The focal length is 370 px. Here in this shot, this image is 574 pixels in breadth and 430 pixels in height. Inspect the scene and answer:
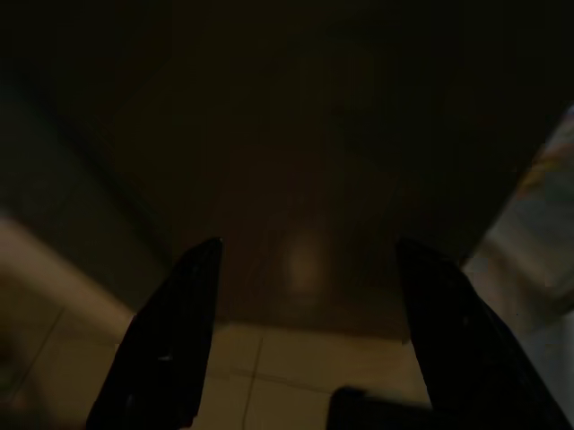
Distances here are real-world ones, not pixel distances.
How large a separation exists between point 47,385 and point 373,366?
79.6 cm

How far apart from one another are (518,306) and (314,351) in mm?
508

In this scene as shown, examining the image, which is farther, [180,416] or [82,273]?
[82,273]

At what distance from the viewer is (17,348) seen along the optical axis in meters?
0.949

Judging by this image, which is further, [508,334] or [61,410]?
[61,410]

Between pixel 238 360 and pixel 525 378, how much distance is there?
2.985ft

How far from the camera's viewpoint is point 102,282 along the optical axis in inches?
21.86

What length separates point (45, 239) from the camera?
451 millimetres

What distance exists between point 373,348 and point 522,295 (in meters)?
0.387

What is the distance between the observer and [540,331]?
848 mm

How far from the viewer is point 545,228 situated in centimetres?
90.5

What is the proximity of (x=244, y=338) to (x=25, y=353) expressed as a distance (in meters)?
0.574

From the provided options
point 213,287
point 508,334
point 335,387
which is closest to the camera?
point 508,334

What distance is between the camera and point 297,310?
2.536 feet

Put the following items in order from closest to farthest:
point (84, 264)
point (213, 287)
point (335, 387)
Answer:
point (213, 287) < point (84, 264) < point (335, 387)

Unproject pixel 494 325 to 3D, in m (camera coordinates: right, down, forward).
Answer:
(0.041, 0.022, 0.073)

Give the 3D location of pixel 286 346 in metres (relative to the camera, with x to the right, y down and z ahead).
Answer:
(-0.009, 0.326, 0.904)

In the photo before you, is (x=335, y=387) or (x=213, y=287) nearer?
(x=213, y=287)

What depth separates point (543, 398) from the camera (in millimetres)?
63

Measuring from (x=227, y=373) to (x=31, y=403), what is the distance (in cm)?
47.1

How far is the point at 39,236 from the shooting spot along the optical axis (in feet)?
1.453

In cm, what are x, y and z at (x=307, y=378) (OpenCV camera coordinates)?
(4.0, 38.8, 86.1)

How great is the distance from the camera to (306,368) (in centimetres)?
87.3
